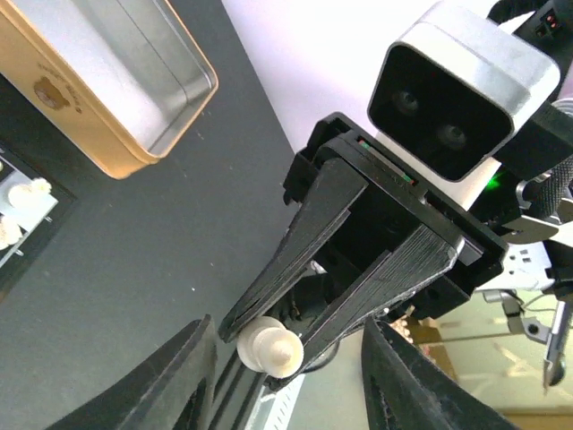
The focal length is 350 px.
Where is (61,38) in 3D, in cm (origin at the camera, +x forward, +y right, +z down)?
(31.8, -20.8, -16.2)

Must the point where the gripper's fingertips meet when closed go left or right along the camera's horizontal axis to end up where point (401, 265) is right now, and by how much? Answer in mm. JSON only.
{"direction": "right", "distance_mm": 41}

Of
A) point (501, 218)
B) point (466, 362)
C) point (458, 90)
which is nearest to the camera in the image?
point (458, 90)

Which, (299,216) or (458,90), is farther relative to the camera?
(299,216)

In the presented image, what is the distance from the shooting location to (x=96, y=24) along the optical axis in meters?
0.356

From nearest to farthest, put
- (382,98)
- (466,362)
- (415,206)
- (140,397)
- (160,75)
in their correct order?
(140,397) < (382,98) < (415,206) < (160,75) < (466,362)

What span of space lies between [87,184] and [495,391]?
12.311ft

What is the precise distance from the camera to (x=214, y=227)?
437 mm

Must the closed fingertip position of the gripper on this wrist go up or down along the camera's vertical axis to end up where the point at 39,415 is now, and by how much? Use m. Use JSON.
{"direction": "down", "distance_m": 0.099}

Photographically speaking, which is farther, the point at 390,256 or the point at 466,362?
the point at 466,362

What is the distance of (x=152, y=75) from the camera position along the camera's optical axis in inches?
16.07

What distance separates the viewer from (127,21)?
39.4 centimetres

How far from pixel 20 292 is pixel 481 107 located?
290mm

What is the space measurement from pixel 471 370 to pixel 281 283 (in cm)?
361.2

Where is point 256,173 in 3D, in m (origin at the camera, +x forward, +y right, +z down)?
(0.563, -0.051, -0.069)

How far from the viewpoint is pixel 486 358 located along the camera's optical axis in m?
2.968

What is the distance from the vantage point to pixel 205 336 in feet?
0.274

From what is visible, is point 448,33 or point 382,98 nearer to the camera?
point 448,33

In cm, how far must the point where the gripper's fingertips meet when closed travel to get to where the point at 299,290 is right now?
43.0

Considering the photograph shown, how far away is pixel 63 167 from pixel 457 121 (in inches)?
11.88

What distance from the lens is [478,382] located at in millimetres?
3092

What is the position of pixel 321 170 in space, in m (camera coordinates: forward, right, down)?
(0.143, 0.014, -0.019)

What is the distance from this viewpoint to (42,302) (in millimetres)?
250

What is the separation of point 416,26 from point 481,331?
336.9 centimetres

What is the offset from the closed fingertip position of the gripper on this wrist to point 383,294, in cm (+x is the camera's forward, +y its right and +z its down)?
(2.9, 3.3, -0.6)

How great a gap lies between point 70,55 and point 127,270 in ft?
0.678

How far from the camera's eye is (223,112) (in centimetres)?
52.6
